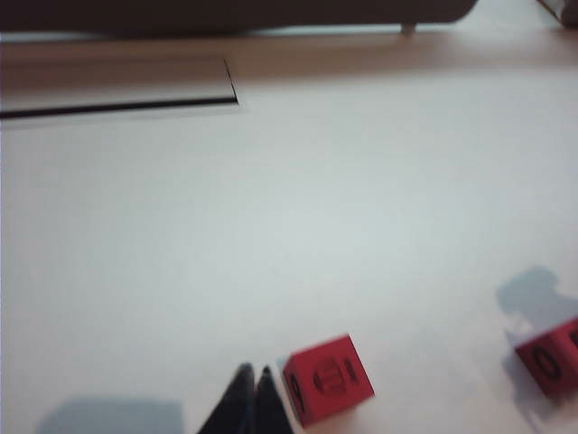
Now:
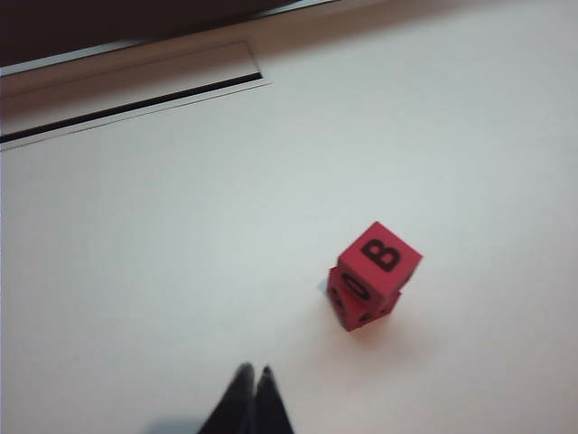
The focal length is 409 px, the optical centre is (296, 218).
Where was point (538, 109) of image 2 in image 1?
[525, 184]
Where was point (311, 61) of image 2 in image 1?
[294, 93]
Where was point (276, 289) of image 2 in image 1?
[223, 365]
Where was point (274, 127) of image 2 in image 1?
[244, 162]
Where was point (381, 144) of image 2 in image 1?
[361, 198]
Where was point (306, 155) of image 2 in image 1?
[277, 200]
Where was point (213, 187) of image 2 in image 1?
[163, 224]
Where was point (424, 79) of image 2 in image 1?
[411, 133]
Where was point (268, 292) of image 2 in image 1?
[212, 367]
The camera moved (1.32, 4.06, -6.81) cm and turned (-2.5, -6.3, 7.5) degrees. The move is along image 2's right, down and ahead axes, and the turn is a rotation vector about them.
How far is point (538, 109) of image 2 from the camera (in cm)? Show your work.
In image 1: (525, 184)
Lens distortion: small
Without the rotation = (525, 184) rotated by (2.5, 6.3, -7.5) degrees = (582, 128)
Parallax in x = 582 - 538 = 44 px
Pixels from centre = 582 - 296 = 286 px
Depth = (focal length * move right - pixels from centre * move ahead) / parallax = (409 * 1.32 - 286 * (-6.81)) / 44 = (539.88 - (-1947.66)) / 44 = 2487.54 / 44 = 56.5 cm
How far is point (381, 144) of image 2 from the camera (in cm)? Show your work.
In image 1: (361, 198)
Lens distortion: small
Without the rotation = (361, 198) rotated by (2.5, 6.3, -7.5) degrees = (404, 168)
Parallax in y = 168 - 144 = 24 px
Pixels from centre = 168 - 218 = -50 px
Depth = (focal length * move down - pixels from centre * move ahead) / parallax = (409 * 4.06 - (-50) * (-6.81)) / 24 = (1660.54 - 340.5) / 24 = 1320.04 / 24 = 55.0 cm
